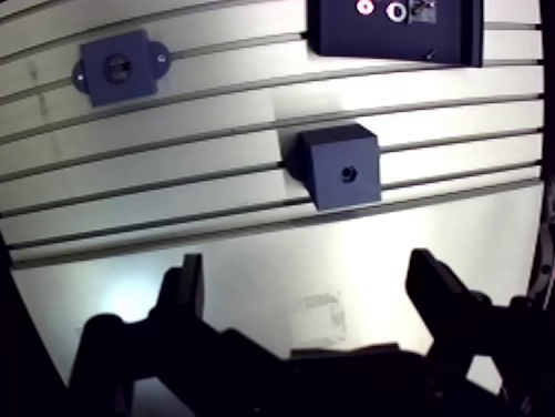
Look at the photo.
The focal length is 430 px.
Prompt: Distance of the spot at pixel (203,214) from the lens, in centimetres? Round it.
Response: Depth: 53 centimetres.

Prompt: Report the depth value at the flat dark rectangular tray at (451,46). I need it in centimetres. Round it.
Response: The camera is 47 centimetres from the flat dark rectangular tray at (451,46).

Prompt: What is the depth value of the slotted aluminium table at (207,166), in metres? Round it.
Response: I'd estimate 0.50 metres.

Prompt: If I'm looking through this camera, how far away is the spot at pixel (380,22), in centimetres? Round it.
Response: About 45 centimetres.

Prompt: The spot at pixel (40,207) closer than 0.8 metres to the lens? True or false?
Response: True.

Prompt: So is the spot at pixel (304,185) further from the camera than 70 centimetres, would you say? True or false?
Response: False.

